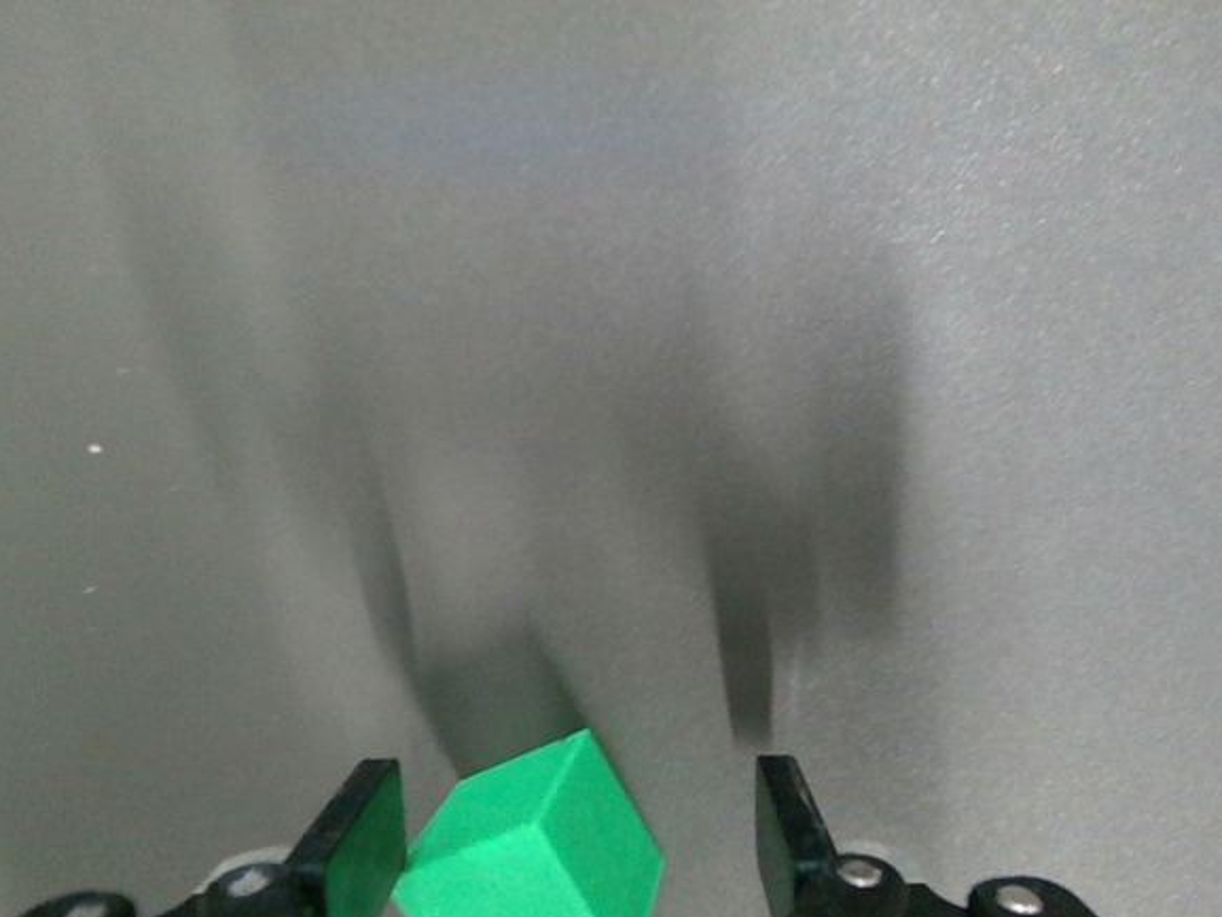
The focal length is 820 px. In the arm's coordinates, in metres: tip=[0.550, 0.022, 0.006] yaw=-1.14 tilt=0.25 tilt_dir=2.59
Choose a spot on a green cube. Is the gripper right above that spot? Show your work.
Green cube: at (528, 888)
Going straight down, the gripper lands at: (579, 827)
Offset right in the picture ≈ -0.001 m
Offset up in the picture ≈ 0.005 m (measured in the arm's xy plane; from this camera angle, the point appears below the landing spot)
Picture right, in the arm's axes = (cos(yaw), sin(yaw)) = (cos(-1.14), sin(-1.14)) = (0.418, -0.909)
Picture up, in the arm's axes = (-sin(yaw), cos(yaw)) = (0.909, 0.418)
Move = offset right × picture right + offset up × picture up = -0.001 × (0.418, -0.909) + 0.005 × (0.909, 0.418) = (0.004, 0.003) m
New position = tip + move = (0.550, 0.022) + (0.004, 0.003) = (0.554, 0.025) m
Length of the move = √(0.004² + 0.003²) = 0.005 m
Lined up (within 0.02 m)? 0.005 < 0.02, so yes
